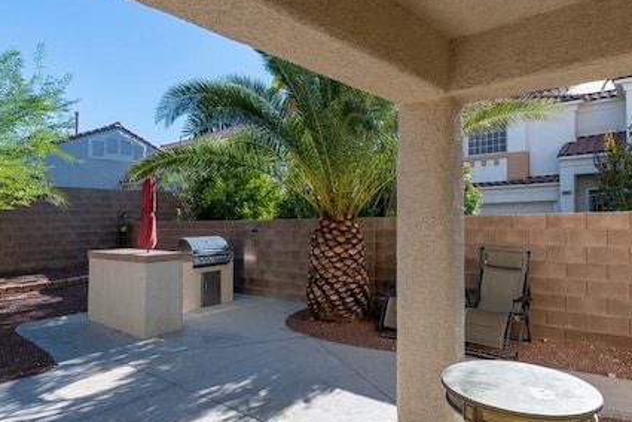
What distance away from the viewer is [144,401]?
433 cm

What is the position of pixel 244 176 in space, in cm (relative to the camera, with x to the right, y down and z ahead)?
(-211, -102, 1235)

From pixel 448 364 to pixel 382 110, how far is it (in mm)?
4595

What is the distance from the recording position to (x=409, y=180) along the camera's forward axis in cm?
368

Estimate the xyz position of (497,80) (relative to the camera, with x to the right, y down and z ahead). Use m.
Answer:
(1.33, -0.97, 3.28)

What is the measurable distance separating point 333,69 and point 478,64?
4.09 feet

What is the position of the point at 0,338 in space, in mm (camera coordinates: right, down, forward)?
(-5069, 2043, 6543)

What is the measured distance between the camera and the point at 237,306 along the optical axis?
29.8ft

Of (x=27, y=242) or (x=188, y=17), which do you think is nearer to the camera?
(x=188, y=17)

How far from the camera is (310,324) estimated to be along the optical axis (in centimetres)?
758

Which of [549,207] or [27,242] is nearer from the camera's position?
[27,242]

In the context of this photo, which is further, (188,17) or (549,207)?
(549,207)

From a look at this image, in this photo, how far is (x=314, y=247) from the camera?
8055mm

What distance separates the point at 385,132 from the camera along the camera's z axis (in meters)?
7.14

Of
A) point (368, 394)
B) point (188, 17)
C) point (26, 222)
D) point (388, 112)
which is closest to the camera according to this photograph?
point (188, 17)

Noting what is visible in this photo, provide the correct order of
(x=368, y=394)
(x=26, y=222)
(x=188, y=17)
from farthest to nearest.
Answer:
(x=26, y=222)
(x=368, y=394)
(x=188, y=17)

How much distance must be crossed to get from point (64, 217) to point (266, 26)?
13875 millimetres

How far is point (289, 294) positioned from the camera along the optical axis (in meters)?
9.75

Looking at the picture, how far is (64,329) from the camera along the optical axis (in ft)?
23.2

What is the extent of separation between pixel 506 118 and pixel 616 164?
7638 millimetres

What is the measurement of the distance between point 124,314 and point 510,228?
647 cm

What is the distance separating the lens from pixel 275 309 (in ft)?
28.9

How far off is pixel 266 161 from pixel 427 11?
5391mm
